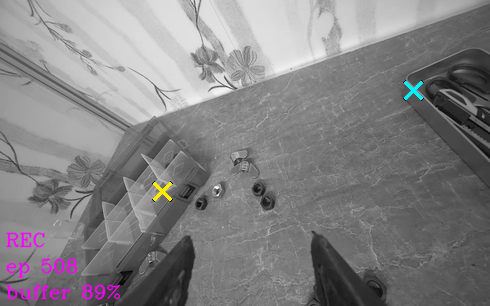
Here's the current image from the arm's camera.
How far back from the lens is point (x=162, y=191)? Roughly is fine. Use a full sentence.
Point (x=162, y=191) sits 38 cm from the camera.

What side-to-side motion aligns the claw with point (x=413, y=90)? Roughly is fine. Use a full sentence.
Centering the tool tip on point (x=413, y=90) calls for a sideways translation of 23 cm right.

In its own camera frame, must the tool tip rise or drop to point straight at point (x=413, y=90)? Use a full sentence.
In the wrist camera image, pointing straight at point (x=413, y=90) requires the gripper to move up.

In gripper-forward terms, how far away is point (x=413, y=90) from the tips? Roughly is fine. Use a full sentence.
The along-axis distance from the fingertips to point (x=413, y=90) works out to 19 cm.

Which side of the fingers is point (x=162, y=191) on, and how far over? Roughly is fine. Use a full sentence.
Measured left/right from the fingertips, point (x=162, y=191) sits 19 cm left.

